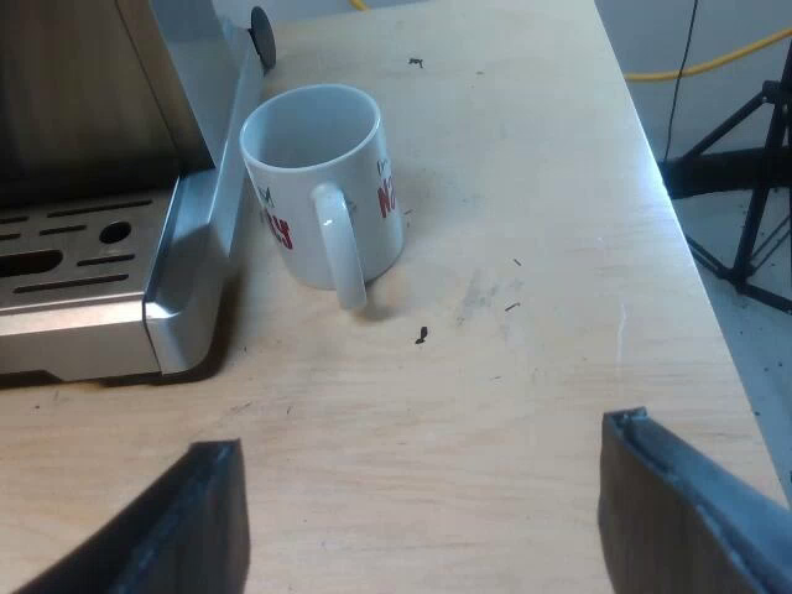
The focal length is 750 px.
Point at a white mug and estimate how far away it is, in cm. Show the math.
Location: (314, 154)
Edges: (302, 88), (347, 309)
Span in pixels = √((347 - 302)² + (309 - 88)²) = 226 px
Actual span ≈ 13.7 cm
Distance = focal length × actual span / span in pixels = 750 × 13.7 / 226 = 45.5 cm
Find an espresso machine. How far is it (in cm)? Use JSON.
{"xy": [128, 95], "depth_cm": 44.4}
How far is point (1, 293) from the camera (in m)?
0.422
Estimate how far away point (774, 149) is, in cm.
123.5
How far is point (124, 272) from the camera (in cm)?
41.8
